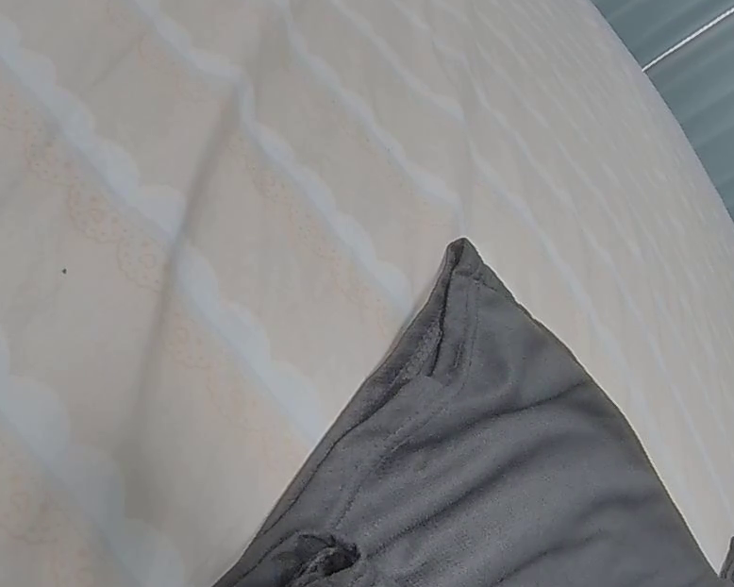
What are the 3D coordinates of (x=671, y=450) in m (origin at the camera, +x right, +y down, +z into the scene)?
(0.253, 0.115, 0.357)

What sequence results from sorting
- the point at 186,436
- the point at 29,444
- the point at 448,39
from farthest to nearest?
the point at 448,39
the point at 186,436
the point at 29,444

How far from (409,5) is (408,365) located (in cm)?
33.6

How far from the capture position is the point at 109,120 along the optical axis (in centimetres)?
18.2

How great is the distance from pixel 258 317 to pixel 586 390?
0.201 meters

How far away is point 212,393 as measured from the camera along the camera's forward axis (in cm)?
15.7

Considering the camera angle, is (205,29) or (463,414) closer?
(463,414)

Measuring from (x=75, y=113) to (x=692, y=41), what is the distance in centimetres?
156.9

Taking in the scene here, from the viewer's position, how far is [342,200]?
23.8 cm

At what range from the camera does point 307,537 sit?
14.5cm

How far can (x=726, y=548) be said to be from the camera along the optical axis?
382 mm

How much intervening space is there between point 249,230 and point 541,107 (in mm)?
377

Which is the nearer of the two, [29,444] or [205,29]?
[29,444]

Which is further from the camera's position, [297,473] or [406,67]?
[406,67]

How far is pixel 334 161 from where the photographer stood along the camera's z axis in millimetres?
249

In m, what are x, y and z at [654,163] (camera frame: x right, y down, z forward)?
(0.419, -0.209, 0.691)

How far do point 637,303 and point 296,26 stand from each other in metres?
0.344

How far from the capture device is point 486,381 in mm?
218

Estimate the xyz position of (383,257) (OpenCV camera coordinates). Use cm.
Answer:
(0.8, -1.7, 23.7)

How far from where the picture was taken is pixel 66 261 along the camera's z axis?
0.482 ft

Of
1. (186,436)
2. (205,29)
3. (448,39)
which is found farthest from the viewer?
(448,39)

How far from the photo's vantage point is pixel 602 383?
1.038ft

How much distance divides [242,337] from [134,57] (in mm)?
140
